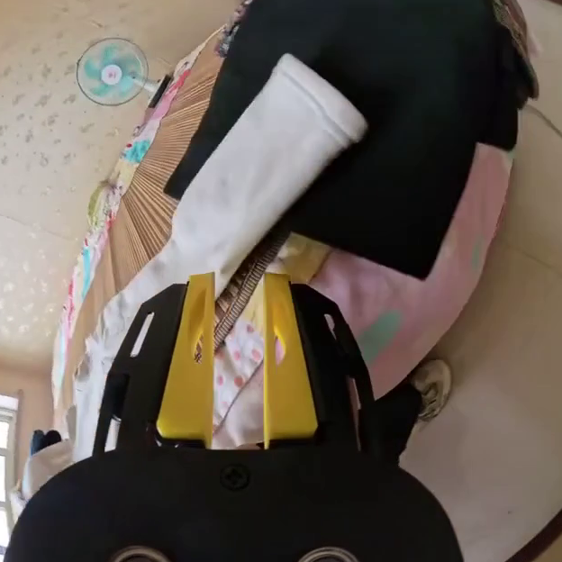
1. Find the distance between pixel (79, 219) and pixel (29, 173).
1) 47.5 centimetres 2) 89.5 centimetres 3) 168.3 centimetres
1
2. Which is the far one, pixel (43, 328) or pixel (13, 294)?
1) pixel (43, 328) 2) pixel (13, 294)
1
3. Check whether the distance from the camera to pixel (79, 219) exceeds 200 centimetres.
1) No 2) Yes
1
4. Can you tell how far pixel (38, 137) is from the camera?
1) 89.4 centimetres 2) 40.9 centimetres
1
